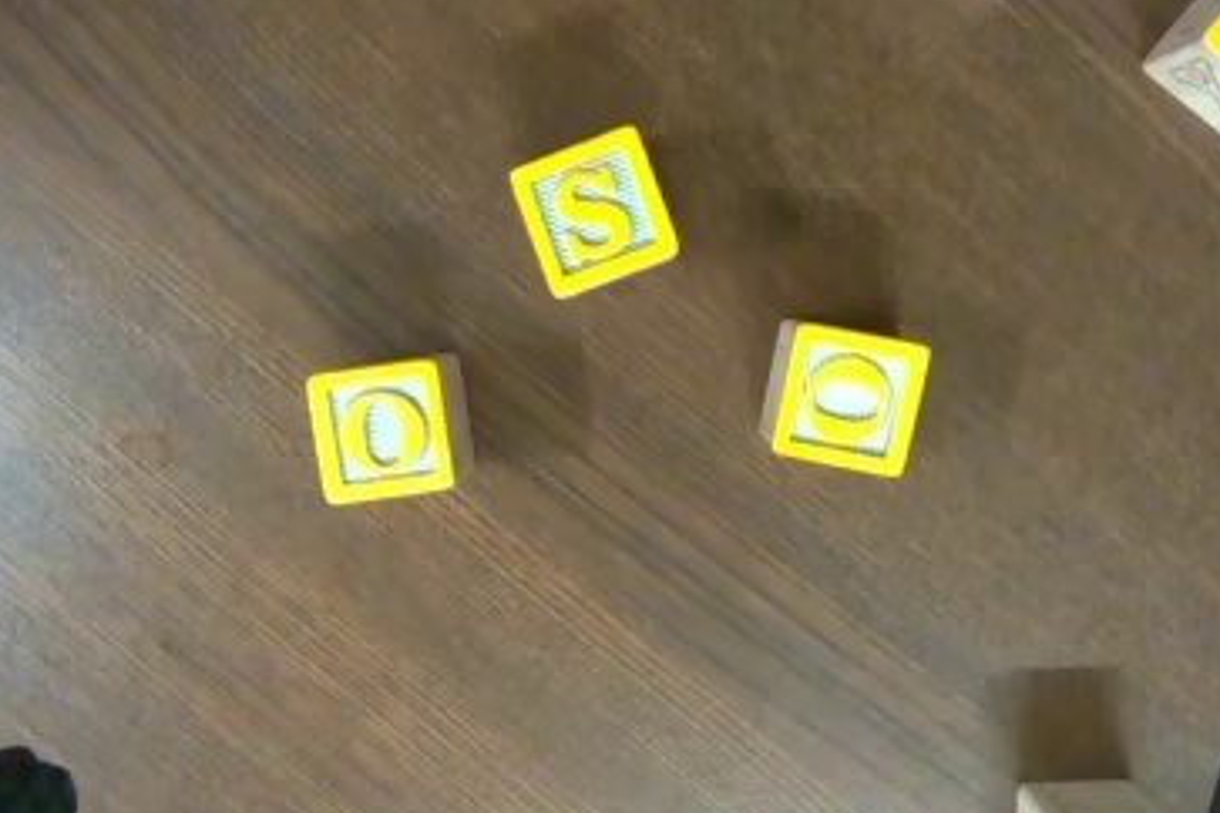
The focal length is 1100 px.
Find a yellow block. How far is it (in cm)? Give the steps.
Pixel: (589, 193)
Edges: (571, 150), (617, 276)
Apparent size = √((617 − 571)² + (276 − 150)²) = 134 px
Actual size ≈ 2.9 cm
Depth = focal length × actual size / apparent size = 1100 × 2.9 / 134 = 23.8 cm
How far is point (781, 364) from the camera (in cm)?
25.6
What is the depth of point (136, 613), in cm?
28.9
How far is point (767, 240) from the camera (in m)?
0.272
